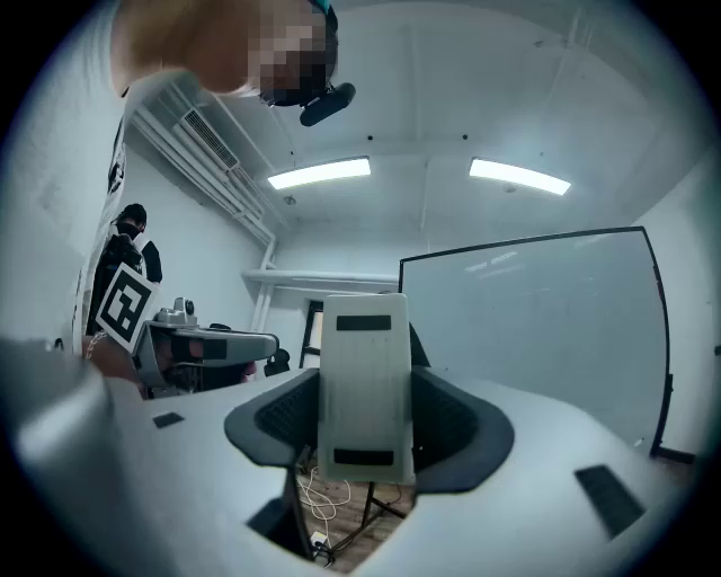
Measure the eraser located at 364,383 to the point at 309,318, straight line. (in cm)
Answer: 300.1 centimetres
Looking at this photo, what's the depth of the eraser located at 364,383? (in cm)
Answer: 8.4 centimetres
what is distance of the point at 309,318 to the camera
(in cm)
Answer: 288.6 centimetres
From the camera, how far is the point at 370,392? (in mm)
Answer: 83 millimetres
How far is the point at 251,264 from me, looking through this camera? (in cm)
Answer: 270.8 centimetres
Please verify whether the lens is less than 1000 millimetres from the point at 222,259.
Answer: no
